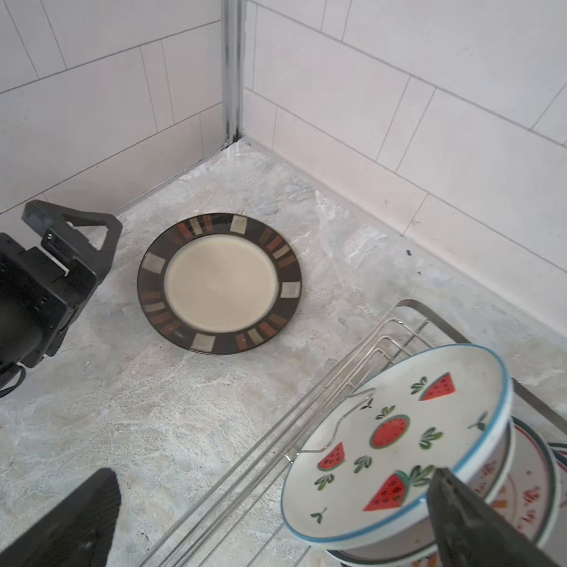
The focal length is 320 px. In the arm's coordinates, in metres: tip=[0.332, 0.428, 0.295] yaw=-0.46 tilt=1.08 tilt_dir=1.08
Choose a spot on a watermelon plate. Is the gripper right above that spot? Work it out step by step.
Watermelon plate: at (396, 437)
Going straight down, the gripper lands at: (249, 525)
Gap right in the image ≈ 0.107 m
Gap up in the image ≈ 0.048 m
Image right, in the arm's axes = (cos(yaw), sin(yaw)) = (cos(-0.46), sin(-0.46)) = (0.896, -0.444)
Image up, in the arm's axes = (-sin(yaw), cos(yaw)) = (0.444, 0.896)
Move = gap right × image right + gap up × image up = 0.107 × (0.896, -0.444) + 0.048 × (0.444, 0.896) = (0.117, -0.004) m
Goal = tip + move = (0.332, 0.428) + (0.117, -0.004) = (0.449, 0.424) m
Distance to move = √(0.117² + (-0.004)²) = 0.117 m
Lined up (within 0.02 m)? 0.117 ≥ 0.02, so no
